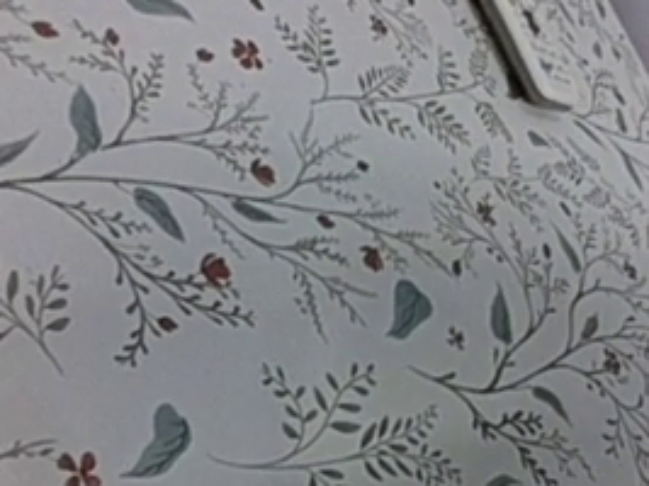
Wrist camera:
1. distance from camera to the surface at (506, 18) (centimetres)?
49.5 centimetres
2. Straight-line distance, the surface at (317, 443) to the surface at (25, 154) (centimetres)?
13.1 centimetres
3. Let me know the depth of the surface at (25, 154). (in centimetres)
24.7 centimetres
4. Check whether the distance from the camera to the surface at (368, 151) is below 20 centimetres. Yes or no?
no
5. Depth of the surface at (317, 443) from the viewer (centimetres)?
26.5 centimetres
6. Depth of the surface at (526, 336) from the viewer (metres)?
0.373 metres
